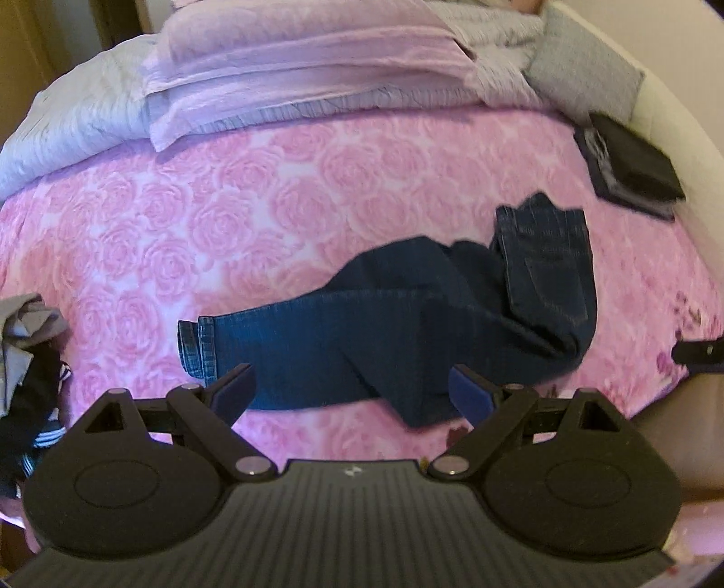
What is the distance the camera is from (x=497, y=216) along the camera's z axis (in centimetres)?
58.1

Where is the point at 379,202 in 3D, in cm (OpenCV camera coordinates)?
(4.9, -15.8, 60.7)

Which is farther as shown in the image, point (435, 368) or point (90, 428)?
point (435, 368)

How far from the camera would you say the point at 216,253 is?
53.7 centimetres

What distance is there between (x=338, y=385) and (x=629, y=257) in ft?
2.310

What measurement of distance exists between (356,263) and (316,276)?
8.4 centimetres

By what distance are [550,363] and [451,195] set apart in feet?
1.187

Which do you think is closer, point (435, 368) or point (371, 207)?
point (435, 368)

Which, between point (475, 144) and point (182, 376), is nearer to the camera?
point (182, 376)

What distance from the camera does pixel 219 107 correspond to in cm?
60.7

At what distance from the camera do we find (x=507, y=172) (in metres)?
0.681

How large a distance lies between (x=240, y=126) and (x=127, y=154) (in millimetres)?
291

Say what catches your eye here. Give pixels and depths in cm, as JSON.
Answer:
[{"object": "pink rose bedspread", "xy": [181, 235], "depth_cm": 55.1}]

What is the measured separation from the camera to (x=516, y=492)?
50mm

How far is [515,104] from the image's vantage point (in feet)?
2.566

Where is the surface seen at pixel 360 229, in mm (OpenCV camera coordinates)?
(13, -102, 575)

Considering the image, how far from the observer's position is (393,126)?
28.01 inches

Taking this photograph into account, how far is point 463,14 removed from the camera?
91.5cm
